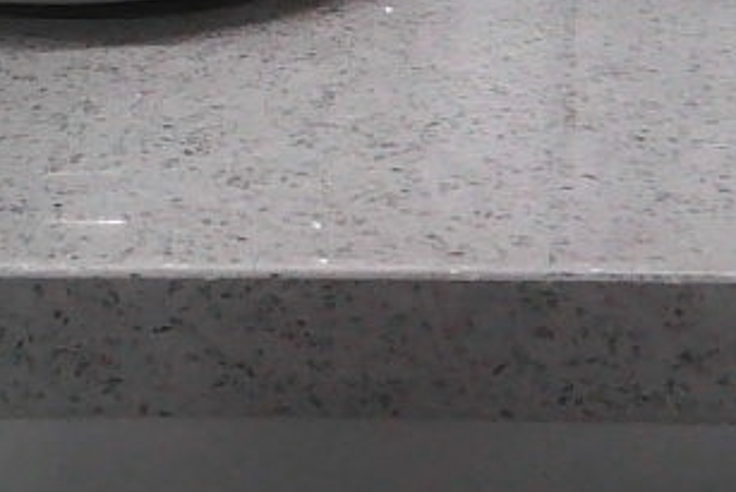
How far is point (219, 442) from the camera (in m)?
0.293
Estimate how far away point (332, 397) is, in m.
0.263
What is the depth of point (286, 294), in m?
0.253
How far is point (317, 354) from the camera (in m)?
0.259
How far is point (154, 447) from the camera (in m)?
0.293
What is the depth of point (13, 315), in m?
0.255
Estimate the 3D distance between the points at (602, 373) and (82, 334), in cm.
11.4
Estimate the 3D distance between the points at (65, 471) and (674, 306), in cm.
15.5
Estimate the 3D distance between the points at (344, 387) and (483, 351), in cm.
3.2
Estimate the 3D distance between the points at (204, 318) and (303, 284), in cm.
2.3
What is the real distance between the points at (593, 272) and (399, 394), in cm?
5.1
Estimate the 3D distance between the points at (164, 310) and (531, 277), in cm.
7.9
